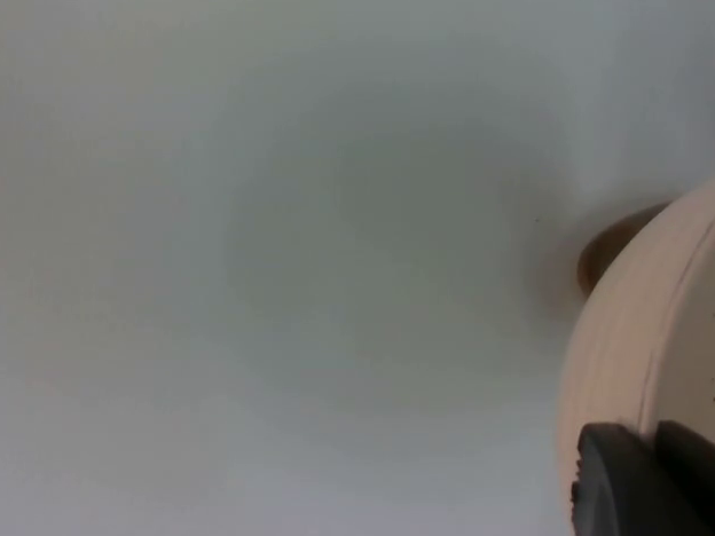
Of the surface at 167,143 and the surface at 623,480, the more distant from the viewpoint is the surface at 167,143.
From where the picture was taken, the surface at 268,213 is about 27.0cm away.
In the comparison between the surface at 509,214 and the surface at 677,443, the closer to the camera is the surface at 677,443.
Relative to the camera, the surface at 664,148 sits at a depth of 32.0cm.
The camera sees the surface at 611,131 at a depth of 31.4cm.
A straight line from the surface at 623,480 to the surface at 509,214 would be 20.8cm long.
